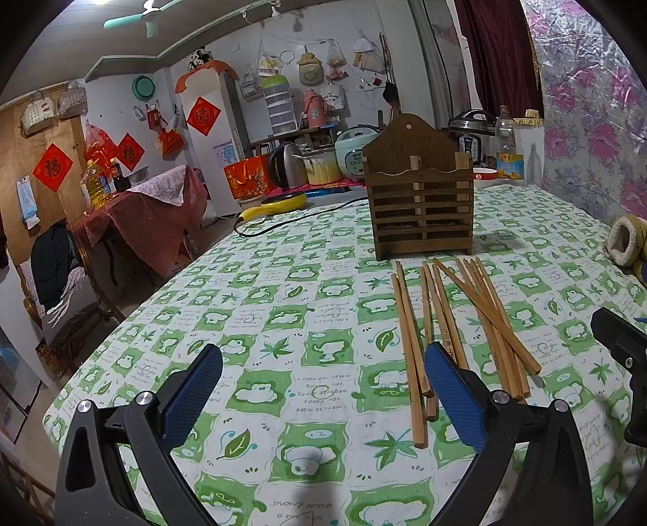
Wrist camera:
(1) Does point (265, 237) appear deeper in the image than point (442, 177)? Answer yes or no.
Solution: yes
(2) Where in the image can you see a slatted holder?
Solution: (419, 211)
